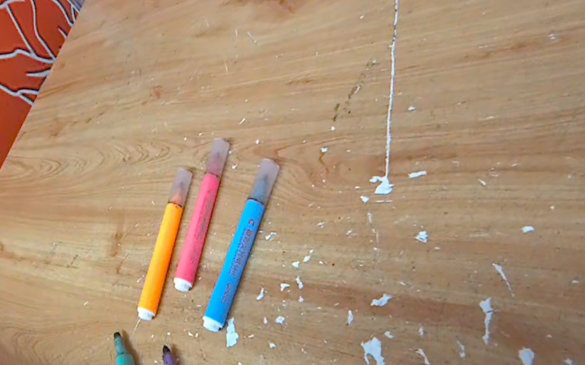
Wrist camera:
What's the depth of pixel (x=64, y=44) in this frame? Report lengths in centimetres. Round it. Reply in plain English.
That's 75 centimeters.
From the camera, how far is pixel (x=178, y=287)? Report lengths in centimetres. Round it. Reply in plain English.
It's 38 centimeters away.
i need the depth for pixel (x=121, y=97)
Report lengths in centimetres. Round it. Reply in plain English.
Roughly 58 centimeters.
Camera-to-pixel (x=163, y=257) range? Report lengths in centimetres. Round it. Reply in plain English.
It's roughly 40 centimeters from the lens.
